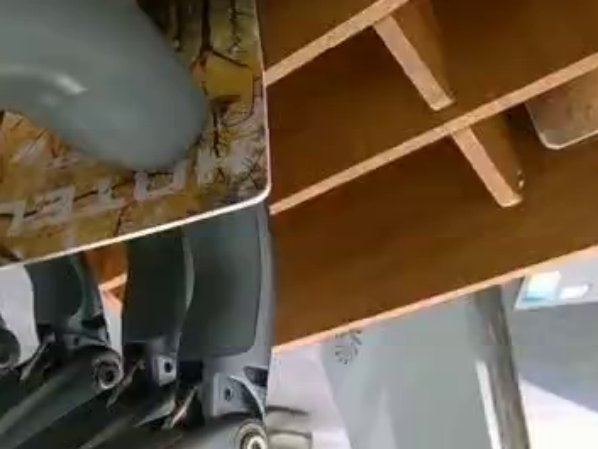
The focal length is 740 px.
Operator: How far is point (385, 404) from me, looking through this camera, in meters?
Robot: About 1.189 m.
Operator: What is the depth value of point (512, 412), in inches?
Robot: About 77.9 in.
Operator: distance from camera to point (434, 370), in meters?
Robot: About 1.268 m.
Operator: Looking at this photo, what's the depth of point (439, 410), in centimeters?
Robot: About 122.9 cm.
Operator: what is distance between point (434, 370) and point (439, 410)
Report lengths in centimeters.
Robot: About 7.2 cm.
